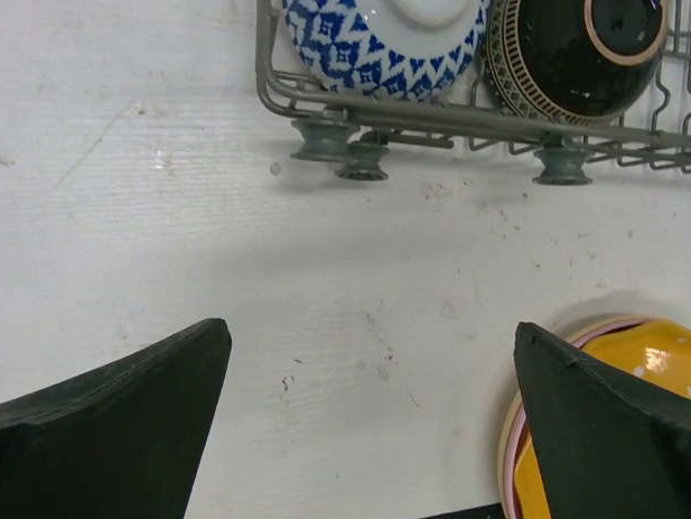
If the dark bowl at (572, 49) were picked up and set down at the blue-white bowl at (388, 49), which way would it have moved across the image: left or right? left
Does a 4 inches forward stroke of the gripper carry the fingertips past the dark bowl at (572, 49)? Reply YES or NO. NO
